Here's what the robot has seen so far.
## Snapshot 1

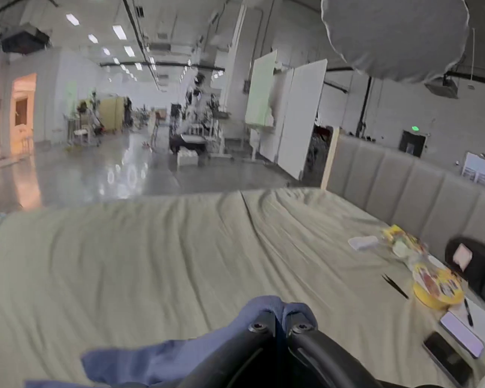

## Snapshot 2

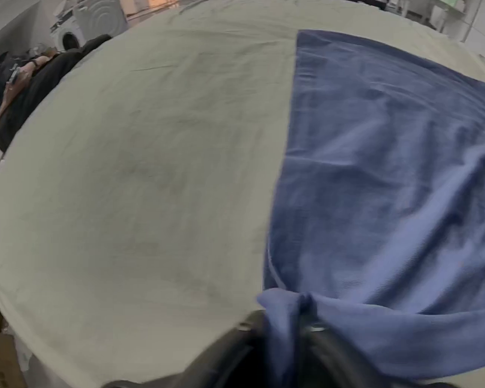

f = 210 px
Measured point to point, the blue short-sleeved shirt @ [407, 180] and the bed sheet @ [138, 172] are 21.7 cm apart.
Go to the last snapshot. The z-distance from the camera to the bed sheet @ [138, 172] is 17.1 cm.
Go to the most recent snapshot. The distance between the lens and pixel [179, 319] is 10.9 cm.
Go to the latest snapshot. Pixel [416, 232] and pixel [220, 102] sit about 20.1 cm from each other.
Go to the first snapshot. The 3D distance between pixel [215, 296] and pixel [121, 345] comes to 22.0 cm.
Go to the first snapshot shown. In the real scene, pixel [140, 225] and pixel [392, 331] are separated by 76.7 cm, point to point.
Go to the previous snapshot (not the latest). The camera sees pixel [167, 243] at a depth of 58.3 cm.
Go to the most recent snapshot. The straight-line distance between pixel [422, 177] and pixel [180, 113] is 22.7 cm.
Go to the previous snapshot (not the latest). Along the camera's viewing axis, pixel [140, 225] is 65.5 cm out.
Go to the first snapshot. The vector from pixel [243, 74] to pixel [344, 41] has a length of 512.7 cm.
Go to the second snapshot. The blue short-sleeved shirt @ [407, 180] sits 12.9 cm from the camera.
